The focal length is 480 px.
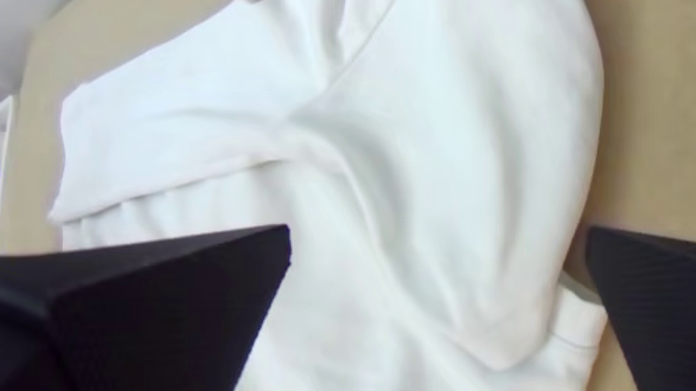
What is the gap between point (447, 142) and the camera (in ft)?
0.733

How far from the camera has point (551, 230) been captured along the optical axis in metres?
0.193

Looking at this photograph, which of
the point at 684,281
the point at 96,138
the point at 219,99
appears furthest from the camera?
the point at 96,138

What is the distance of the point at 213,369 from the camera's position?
82 millimetres

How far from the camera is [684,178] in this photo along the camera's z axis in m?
0.191

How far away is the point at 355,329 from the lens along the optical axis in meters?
0.273

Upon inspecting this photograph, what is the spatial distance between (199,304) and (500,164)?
6.35 inches

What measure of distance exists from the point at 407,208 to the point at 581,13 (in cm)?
12.6

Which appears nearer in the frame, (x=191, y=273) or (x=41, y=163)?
(x=191, y=273)

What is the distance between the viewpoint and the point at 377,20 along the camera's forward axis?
27.0 centimetres

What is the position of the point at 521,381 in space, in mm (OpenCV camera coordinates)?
(76, 90, 203)

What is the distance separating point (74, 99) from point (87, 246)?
6.94 inches

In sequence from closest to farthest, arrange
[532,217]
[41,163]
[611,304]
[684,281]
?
1. [684,281]
2. [611,304]
3. [532,217]
4. [41,163]

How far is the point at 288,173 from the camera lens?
12.08 inches

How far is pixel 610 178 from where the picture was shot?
21.2cm

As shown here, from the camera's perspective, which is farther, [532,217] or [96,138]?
[96,138]

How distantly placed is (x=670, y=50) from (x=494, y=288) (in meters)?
0.154

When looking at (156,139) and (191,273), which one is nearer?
(191,273)

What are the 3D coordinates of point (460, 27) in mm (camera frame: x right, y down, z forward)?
(55, -84, 224)

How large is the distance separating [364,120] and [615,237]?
0.606 feet

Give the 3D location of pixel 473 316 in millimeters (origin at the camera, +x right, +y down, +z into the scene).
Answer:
(54, 56, 205)

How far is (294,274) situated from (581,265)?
0.171m

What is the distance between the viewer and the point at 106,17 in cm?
53.2
